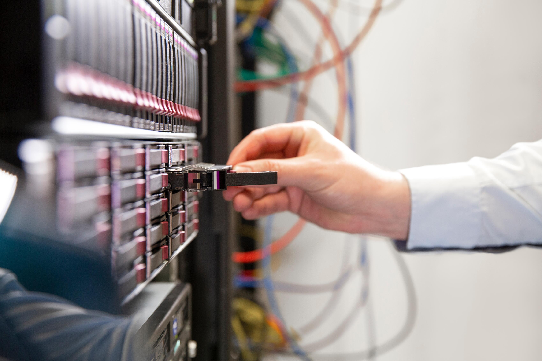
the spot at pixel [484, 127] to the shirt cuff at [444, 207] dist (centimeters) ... 20.8
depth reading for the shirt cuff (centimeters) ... 32.5
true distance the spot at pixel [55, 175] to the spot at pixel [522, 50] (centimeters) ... 51.4
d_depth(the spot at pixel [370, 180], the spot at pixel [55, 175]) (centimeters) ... 19.5
